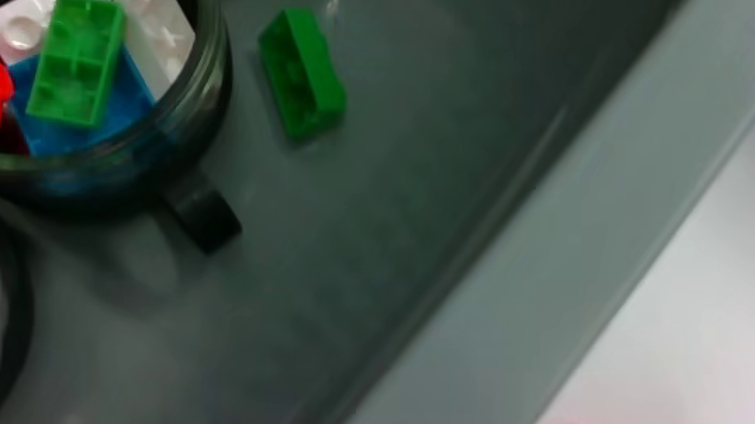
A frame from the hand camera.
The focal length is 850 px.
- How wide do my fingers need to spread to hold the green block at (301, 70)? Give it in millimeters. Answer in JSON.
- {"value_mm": 19}
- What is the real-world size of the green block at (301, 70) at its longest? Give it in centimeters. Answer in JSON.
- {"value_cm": 3.3}
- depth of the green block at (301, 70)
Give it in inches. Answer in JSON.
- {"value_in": 8.9}
